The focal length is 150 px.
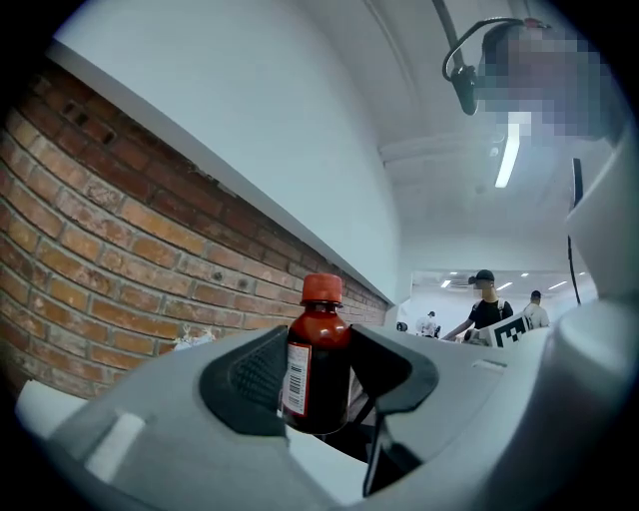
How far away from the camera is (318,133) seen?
0.52m

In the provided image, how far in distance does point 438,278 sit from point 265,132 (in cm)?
703.9

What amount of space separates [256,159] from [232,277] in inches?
13.32

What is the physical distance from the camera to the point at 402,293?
232.5cm

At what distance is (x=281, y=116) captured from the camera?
0.37 metres

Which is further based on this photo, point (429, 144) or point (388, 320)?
point (388, 320)

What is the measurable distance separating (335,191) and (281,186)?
12.46 inches

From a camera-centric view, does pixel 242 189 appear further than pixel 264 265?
No

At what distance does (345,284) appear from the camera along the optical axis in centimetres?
102.5

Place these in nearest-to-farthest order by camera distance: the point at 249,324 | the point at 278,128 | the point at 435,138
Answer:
the point at 278,128
the point at 249,324
the point at 435,138

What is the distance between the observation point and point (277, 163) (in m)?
0.38

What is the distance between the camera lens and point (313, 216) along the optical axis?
1.661ft

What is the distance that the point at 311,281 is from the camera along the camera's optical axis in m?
0.11

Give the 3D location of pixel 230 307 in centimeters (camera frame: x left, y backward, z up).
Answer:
(27.1, -40.3, -16.6)

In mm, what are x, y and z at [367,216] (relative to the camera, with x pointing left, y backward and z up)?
(-335, -992, 258)

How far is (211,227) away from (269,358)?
410mm

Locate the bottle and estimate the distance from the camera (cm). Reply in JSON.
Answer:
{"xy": [318, 371], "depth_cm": 9.3}

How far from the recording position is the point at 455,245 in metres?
2.19
